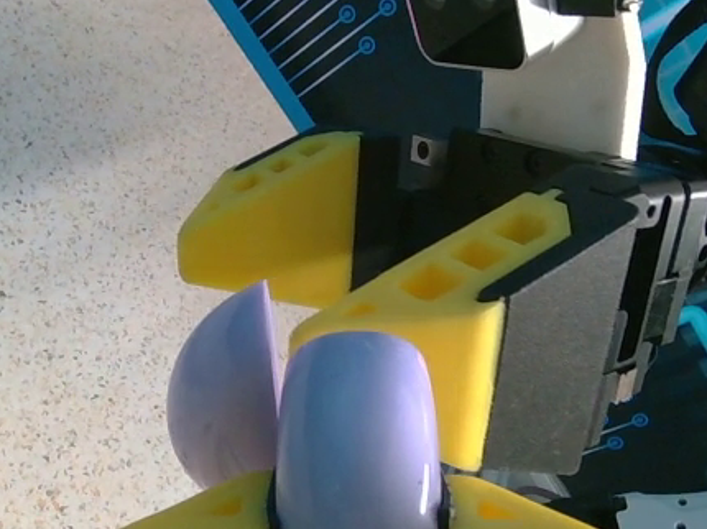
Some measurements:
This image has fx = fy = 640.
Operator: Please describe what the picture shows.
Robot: The picture shows a smooth lavender object with two rounded parts between yellow gripper fingers, with a second yellow-fingered gripper nearby and a pale speckled surface and a dark mat with blue markings in the background.
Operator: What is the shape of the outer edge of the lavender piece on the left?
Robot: Its outer edge is curved, resembling a semicircle.
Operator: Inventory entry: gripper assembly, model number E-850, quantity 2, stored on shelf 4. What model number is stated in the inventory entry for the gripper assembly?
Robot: The stated model number is E-850.
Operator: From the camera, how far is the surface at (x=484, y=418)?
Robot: ~11.6 cm.
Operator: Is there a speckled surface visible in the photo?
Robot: Yes, a speckled surface is visible.
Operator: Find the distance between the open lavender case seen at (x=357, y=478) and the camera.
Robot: ~7.0 cm.
